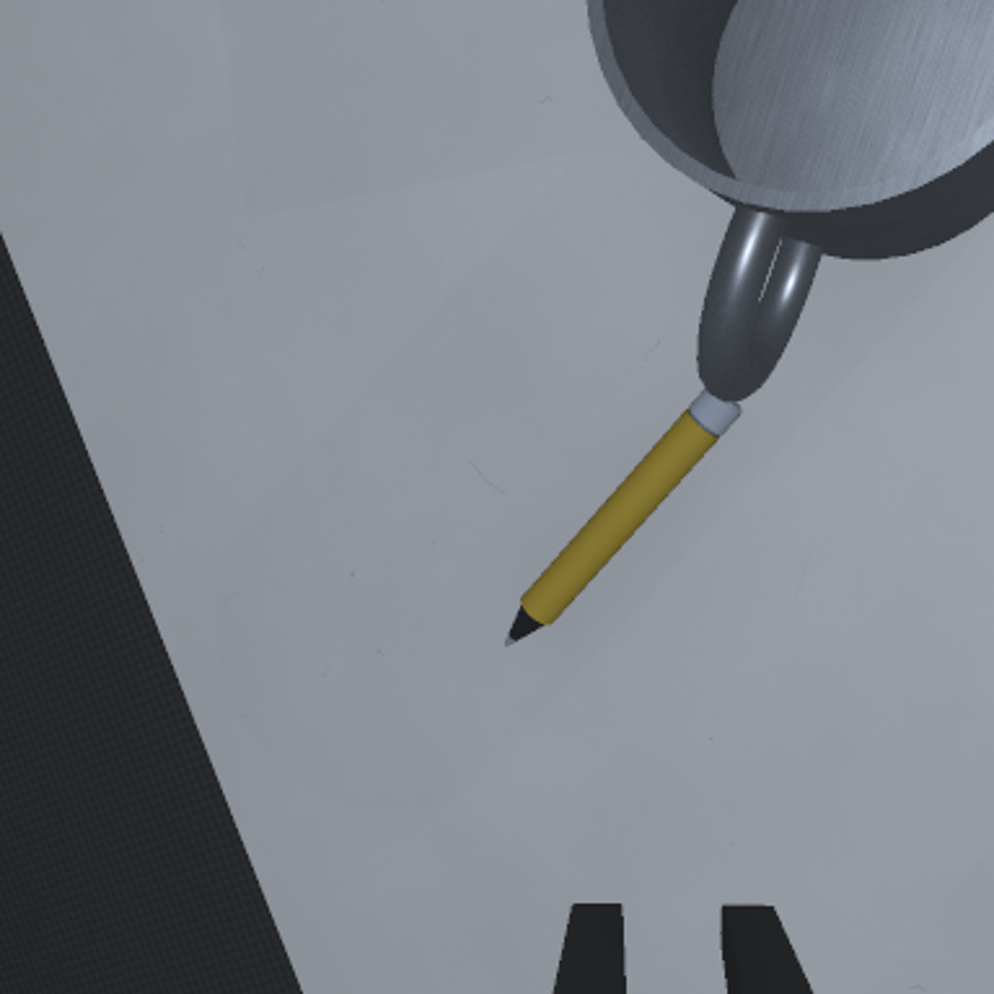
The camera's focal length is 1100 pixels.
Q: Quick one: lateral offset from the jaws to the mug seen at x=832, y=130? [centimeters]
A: 4.6 cm to the right, more or less.
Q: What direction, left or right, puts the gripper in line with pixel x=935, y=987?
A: Right, no doubt.
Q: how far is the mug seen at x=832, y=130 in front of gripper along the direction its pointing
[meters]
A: Approximately 0.161 m.
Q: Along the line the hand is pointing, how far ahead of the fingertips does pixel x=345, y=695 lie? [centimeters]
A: 18.1 cm along the approach axis.
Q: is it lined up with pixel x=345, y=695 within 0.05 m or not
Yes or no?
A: No.
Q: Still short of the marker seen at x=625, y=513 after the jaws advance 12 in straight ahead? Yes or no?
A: No.
